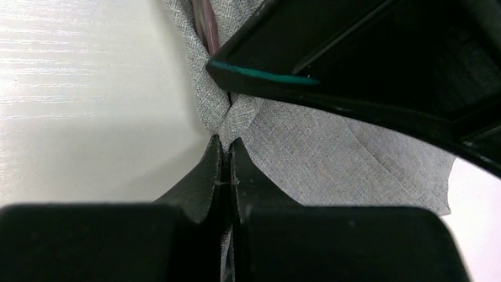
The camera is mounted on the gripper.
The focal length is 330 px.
In this image, the grey napkin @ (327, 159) sits on the gripper's right.
